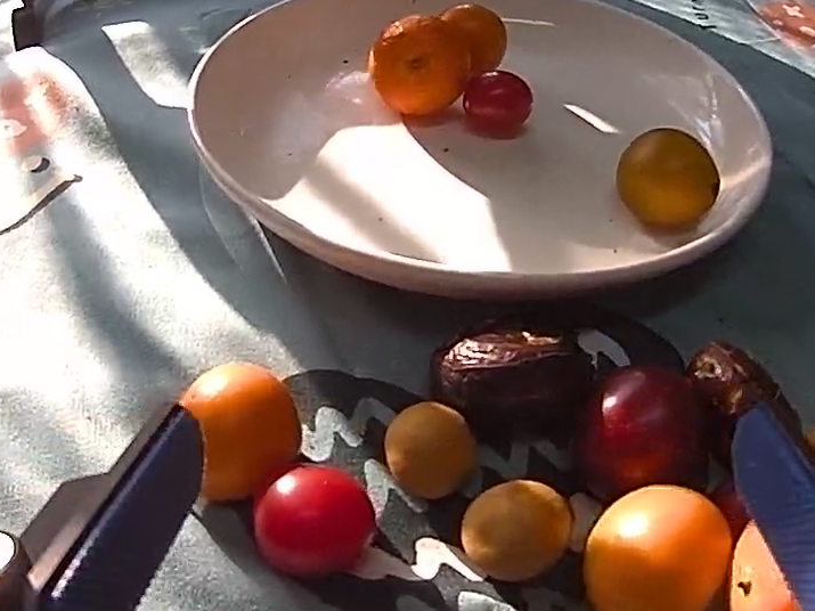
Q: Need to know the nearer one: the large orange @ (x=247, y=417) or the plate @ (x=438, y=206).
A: The large orange
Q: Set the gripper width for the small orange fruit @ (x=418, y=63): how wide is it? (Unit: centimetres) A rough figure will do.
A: 4 centimetres
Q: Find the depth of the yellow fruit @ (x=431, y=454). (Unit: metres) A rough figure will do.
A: 0.18 metres
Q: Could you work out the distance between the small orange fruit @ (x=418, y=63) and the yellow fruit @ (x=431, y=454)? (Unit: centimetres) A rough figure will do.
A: 18 centimetres
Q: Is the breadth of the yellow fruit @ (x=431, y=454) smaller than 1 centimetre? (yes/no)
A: No
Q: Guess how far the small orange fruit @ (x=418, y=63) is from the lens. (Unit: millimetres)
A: 301 millimetres
